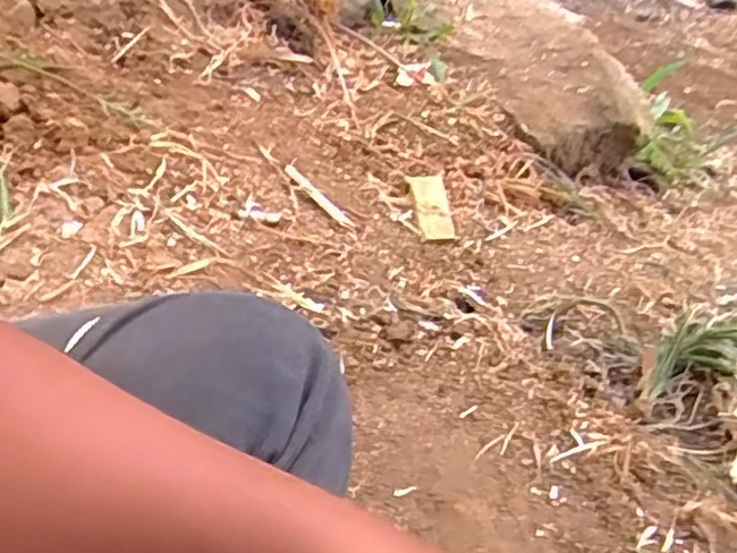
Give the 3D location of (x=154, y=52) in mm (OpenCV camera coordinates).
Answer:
(-241, -253, 827)

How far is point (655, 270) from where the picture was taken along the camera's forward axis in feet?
2.65

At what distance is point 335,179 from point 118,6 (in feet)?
1.07

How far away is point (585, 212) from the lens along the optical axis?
867 mm

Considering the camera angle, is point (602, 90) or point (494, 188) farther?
point (602, 90)

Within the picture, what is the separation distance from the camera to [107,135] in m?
0.70

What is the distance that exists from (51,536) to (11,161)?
467mm

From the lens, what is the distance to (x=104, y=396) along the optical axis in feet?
0.94

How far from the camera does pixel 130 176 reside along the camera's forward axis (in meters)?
0.67

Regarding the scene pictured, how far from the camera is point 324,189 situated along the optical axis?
30.66 inches

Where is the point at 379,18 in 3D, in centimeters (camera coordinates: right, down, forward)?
(1.5, -36.7, 104.0)

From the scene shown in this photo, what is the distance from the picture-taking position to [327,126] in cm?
83.9

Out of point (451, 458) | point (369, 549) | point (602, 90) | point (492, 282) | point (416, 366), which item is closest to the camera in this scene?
point (369, 549)

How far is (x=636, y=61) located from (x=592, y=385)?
1461 mm

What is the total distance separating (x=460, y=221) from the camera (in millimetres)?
797

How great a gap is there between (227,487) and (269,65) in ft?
2.26

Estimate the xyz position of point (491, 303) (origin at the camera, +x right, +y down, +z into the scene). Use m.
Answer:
(0.119, 0.026, 0.708)

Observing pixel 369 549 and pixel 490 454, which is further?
pixel 490 454

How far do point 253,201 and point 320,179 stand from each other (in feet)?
0.33

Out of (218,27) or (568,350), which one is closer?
(568,350)

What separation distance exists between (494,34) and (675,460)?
656 mm

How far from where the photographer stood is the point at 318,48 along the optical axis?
923 millimetres

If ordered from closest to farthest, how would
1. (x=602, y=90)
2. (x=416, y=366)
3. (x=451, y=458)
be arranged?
(x=451, y=458), (x=416, y=366), (x=602, y=90)
